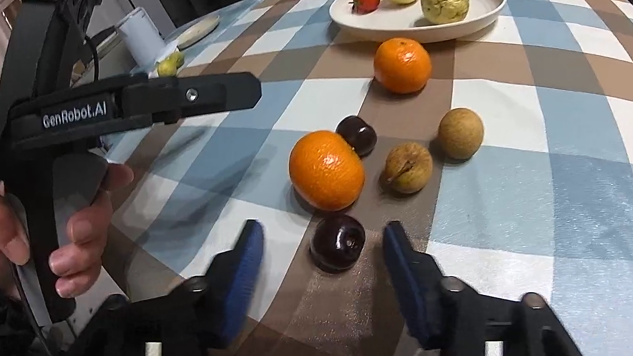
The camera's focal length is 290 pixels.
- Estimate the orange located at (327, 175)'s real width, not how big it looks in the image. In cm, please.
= 4.2
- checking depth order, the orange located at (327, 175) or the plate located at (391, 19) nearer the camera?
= orange
